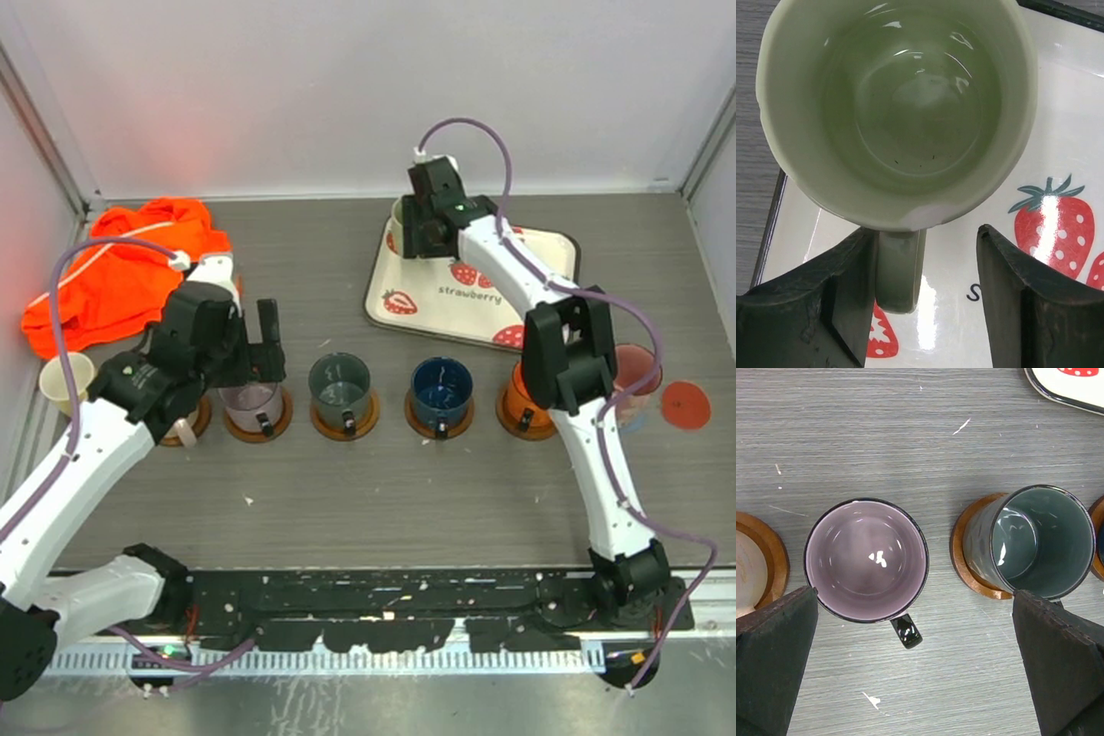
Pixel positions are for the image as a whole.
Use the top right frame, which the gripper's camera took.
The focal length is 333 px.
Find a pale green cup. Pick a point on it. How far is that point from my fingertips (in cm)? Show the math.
Where the fingertips would meet: pixel (927, 228), depth ~ 14.9 cm
Pale green cup: pixel (897, 107), depth ~ 13.6 cm
Forward = object depth - fingertip depth = 13.6 - 14.9 = -1.3 cm
Right of the fingertips ~ -1.2 cm
Down from the fingertips ~ -5.1 cm
Distance = sqrt(forward**2 + right**2 + down**2) = sqrt((-1.3)**2 + (-1.2)**2 + (-5.1)**2) = 5.4 cm
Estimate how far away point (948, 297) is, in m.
0.200
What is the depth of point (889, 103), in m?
0.135
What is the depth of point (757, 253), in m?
0.205
